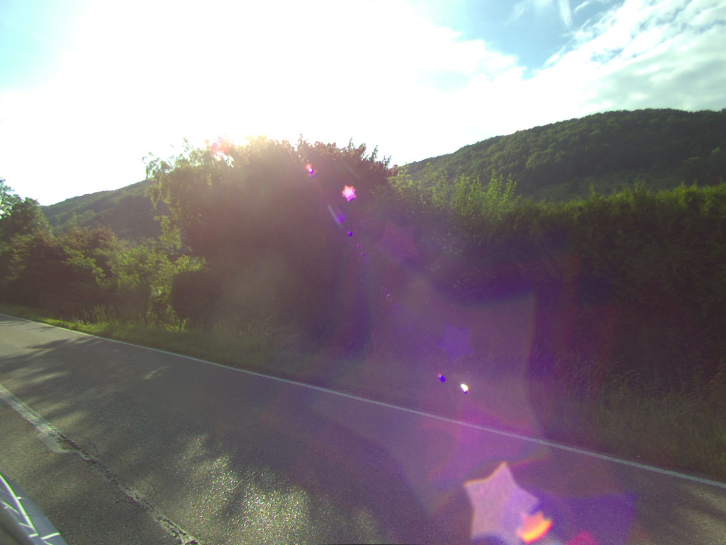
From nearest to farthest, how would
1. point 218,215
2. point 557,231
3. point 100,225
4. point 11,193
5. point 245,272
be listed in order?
point 557,231, point 245,272, point 218,215, point 100,225, point 11,193

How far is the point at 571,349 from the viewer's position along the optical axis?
8.79m

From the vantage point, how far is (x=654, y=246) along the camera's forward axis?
7.71 meters

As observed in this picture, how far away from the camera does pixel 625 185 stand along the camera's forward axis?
26.9 ft

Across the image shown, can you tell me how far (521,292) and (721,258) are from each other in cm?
339

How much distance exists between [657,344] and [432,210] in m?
5.31

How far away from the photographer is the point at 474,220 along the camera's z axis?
934cm

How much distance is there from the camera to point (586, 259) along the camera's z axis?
851 cm

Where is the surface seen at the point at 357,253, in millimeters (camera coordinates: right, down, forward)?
(-132, -509, 12471)

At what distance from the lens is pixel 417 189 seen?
10.6 m

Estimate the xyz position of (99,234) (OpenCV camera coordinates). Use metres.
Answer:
(-15.27, -2.14, 26.62)

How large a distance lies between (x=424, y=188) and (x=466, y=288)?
8.92 feet

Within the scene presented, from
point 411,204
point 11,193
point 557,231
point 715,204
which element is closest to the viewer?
point 715,204

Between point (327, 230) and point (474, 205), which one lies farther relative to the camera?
point (327, 230)

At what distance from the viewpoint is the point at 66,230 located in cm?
2686

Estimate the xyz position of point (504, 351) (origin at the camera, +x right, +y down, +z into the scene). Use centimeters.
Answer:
(305, 165, 967)

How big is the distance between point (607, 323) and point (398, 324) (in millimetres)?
4758

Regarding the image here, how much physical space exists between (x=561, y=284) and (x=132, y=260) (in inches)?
863

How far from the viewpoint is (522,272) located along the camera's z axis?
9535 mm

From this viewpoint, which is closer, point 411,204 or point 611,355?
point 611,355

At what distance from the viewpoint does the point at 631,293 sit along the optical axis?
784 centimetres

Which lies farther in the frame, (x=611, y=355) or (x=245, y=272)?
(x=245, y=272)

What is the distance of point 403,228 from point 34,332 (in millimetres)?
11399
